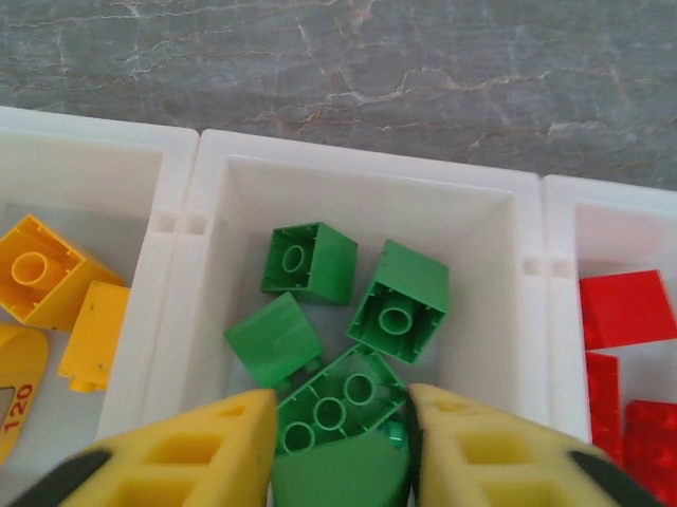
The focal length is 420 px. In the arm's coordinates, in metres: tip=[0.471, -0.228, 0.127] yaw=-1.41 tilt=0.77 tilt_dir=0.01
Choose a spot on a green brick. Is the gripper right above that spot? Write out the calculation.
Green brick: at (339, 479)
Going straight down, the gripper lands at: (313, 397)
Offset right in the image ≈ 0.000 m
Offset up in the image ≈ -0.014 m
Image right, in the arm's axes = (cos(yaw), sin(yaw)) = (cos(-1.41), sin(-1.41)) = (0.160, -0.987)
Image up, in the arm's axes = (-sin(yaw), cos(yaw)) = (0.987, 0.160)
Move = offset right × image right + offset up × image up = 0.000 × (0.160, -0.987) + (-0.014) × (0.987, 0.160) = (-0.014, -0.002) m
Goal = tip + move = (0.471, -0.228) + (-0.014, -0.002) = (0.457, -0.230) m
Distance to move = √((-0.014)² + (-0.002)²) = 0.014 m
Lined up (within 0.02 m)? 0.014 < 0.02, so yes
